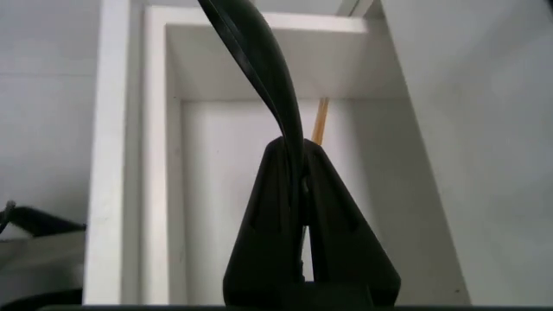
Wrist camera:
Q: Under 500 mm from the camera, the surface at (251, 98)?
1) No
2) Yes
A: 2)
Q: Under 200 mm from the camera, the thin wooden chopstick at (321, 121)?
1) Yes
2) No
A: 2)
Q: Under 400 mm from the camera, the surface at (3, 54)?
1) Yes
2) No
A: 2)
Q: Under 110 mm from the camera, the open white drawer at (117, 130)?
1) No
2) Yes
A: 1)
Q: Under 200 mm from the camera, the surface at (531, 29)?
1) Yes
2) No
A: 1)
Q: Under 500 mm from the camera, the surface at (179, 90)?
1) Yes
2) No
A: 1)
